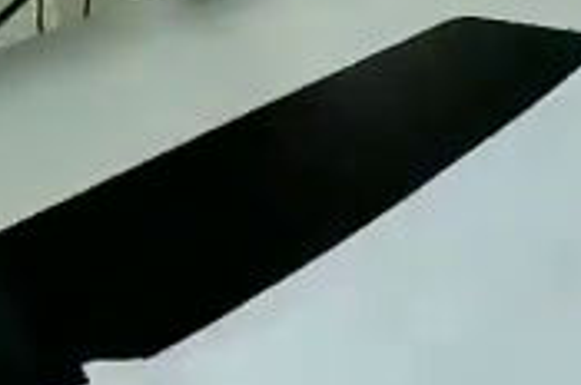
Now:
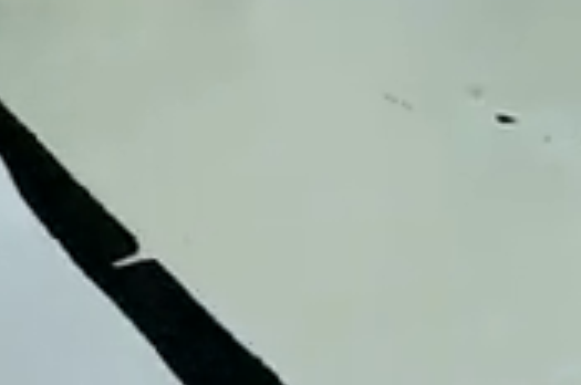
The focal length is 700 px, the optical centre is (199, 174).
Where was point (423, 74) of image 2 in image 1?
out of view
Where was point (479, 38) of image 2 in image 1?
out of view
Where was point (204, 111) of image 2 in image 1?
out of view
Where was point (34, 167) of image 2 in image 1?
out of view
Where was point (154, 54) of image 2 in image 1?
out of view
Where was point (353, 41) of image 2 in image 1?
out of view
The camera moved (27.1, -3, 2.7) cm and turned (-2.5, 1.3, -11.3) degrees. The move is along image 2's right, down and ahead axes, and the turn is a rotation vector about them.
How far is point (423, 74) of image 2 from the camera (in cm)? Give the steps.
In image 1: out of view, so can't triangulate
Depth by eye ≈ 35.3 cm
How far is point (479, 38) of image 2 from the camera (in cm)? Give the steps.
In image 1: out of view, so can't triangulate
Depth by eye ≈ 41.8 cm
